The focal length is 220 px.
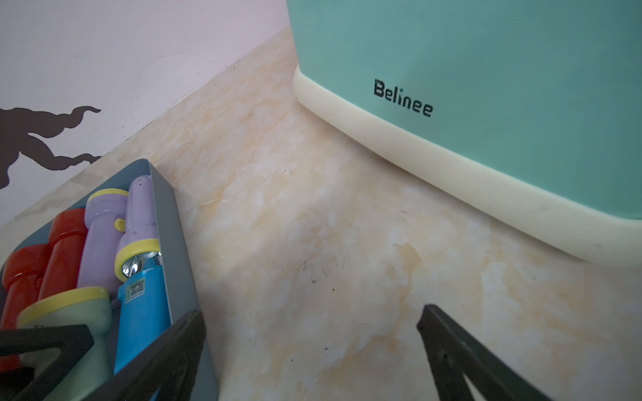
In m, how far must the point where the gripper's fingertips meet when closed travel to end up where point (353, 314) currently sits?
0.07

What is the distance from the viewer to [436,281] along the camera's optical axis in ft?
0.49

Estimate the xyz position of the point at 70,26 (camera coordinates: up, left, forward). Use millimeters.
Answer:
(238, 371, 342)

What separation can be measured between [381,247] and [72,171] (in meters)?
0.58

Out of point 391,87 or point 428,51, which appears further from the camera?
point 391,87

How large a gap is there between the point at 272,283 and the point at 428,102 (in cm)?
16.7

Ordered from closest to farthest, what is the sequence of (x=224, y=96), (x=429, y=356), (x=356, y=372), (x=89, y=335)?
(x=429, y=356)
(x=356, y=372)
(x=89, y=335)
(x=224, y=96)

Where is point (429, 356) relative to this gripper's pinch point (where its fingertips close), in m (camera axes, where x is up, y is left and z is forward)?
(-0.010, -0.046, -0.005)

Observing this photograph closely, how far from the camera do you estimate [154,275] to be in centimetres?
18.7

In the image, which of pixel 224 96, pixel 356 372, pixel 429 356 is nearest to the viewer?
pixel 429 356

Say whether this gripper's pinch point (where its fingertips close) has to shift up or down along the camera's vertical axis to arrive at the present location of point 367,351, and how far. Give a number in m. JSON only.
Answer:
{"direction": "down", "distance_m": 0.043}

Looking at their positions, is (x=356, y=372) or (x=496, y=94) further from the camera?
(x=356, y=372)

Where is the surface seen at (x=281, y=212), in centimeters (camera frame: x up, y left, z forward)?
(-1.6, 3.2, 22.0)

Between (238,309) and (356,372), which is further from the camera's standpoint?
(238,309)

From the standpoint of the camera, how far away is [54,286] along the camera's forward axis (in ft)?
0.69

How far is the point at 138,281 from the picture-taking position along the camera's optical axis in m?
0.18

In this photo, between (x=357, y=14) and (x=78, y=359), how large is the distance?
27.8 centimetres

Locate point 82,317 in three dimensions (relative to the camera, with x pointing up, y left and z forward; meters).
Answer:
(-0.087, 0.174, 0.169)

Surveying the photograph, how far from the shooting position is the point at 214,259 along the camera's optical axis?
0.711 ft

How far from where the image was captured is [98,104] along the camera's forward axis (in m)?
0.40

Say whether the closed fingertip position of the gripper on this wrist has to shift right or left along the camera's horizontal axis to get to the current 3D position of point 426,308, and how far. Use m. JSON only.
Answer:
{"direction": "right", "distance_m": 0.046}

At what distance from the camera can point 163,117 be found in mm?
411

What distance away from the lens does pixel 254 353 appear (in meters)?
0.16

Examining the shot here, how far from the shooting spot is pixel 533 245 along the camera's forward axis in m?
0.14

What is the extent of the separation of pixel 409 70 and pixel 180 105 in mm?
421

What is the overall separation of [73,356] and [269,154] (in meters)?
0.21

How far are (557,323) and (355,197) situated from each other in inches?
5.52
